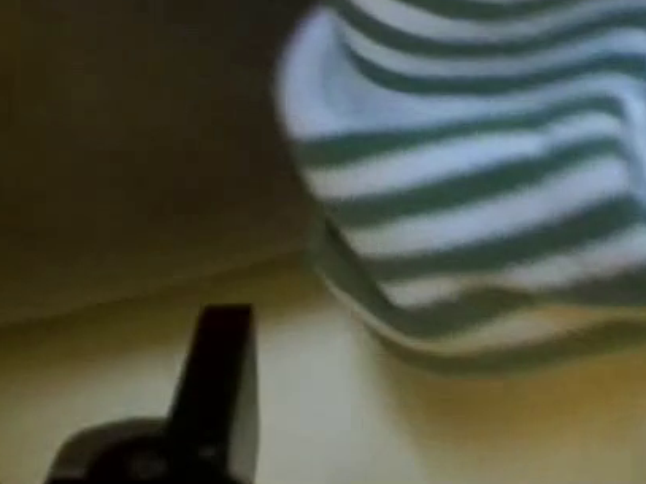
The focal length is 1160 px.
Checking: how far is the point at (67, 173) from my camera right now? [centimeters] Use a full sentence.
The distance from the camera to the point at (67, 173) is 34.8 cm.
Depth check: is the point at (130, 156) in front of the point at (327, 341) from the camera's point of view? True or false?
true
What's the distance between the point at (327, 341) and the point at (267, 97)? [centimeters] Use a full sentence.
The 3D distance between the point at (327, 341) and the point at (267, 97) comes to 13.2 cm.
depth check: the point at (342, 334) vs the point at (69, 195), which is farther
Use a full sentence.
Depth comparison of the point at (342, 334) and the point at (69, 195): the farther is the point at (342, 334).
What depth would a depth sensor at the camera report for the point at (267, 97)? [centimeters] Answer in a sentence.
The distance from the camera to the point at (267, 97) comes out to 33.9 cm.
